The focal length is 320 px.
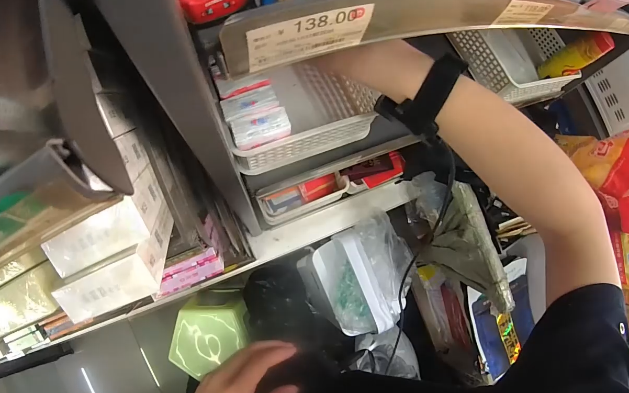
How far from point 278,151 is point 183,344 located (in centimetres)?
82.3

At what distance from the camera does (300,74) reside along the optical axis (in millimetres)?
389

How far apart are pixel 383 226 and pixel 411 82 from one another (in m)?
0.438

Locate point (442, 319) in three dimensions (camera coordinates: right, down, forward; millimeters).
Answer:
(449, 415, 1001)

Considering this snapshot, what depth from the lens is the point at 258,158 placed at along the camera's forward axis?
1.055 ft

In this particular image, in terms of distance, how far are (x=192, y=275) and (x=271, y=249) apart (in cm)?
41.9

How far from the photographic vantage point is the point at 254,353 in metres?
0.267

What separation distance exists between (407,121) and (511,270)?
572mm

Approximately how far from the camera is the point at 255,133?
0.930 feet

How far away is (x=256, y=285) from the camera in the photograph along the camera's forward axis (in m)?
1.120

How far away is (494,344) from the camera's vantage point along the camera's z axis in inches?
24.13

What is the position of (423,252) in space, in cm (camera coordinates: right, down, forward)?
(26.8, 13.2, 75.0)

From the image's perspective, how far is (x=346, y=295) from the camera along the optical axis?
64.4 cm

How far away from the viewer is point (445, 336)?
3.262 feet

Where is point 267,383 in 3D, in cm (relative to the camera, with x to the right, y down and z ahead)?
(-19.9, 82.0, 123.7)

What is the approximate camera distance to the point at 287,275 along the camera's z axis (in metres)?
1.129

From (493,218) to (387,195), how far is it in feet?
0.810
